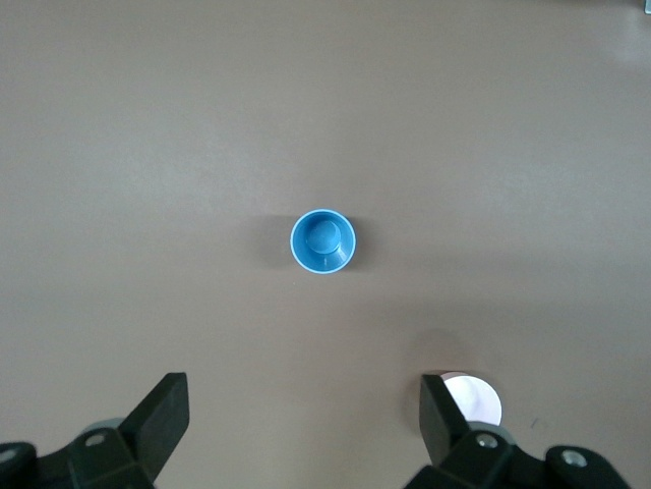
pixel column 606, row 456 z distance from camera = 65.2cm
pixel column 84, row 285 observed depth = 62.0cm
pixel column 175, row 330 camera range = 62.9cm
